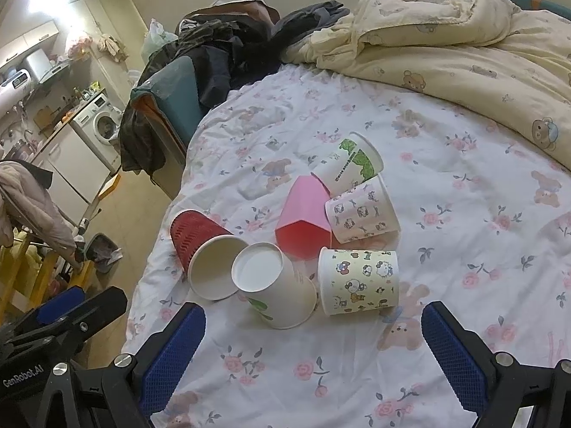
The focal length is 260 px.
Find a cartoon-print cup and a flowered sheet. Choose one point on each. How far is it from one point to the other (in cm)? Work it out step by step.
Cartoon-print cup: at (355, 280), depth ≈ 22.3 cm
Flowered sheet: at (327, 405), depth ≈ 20.3 cm
Difference in the image plane ≈ 12.0 cm
Depth difference = 22.3 - 20.3 = 2.0 cm
Total distance = √(difference in the image plane² + depth difference²) = √(12.0² + 2.0²) = 12.2 cm
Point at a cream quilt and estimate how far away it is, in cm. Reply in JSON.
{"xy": [474, 59], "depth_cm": 37.6}
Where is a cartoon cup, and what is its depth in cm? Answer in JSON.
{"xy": [355, 161], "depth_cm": 32.7}
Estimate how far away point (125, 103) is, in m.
2.142
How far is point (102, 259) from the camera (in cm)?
121.7
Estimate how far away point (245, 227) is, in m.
0.378
